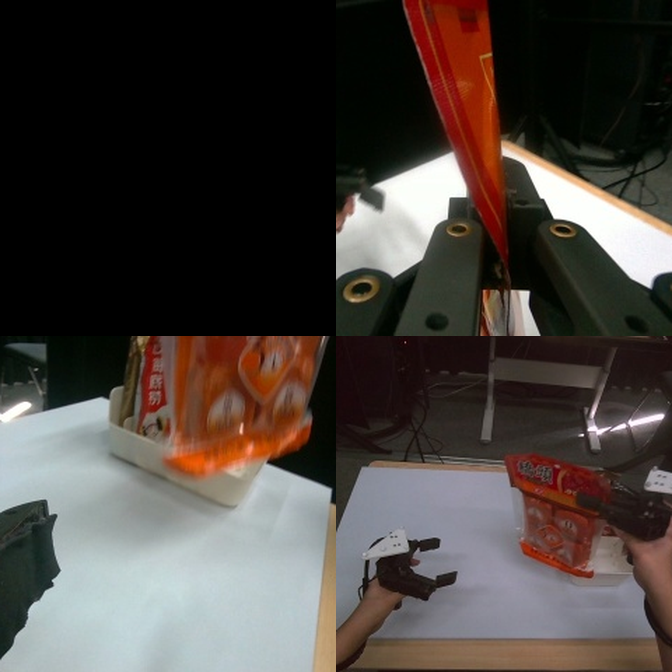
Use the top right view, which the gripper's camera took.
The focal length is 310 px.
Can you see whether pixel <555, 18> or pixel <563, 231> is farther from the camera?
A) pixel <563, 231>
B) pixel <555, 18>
B
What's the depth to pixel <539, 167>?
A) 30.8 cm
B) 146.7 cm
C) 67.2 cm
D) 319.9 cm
C
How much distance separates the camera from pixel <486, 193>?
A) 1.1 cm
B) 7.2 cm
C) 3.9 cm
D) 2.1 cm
B
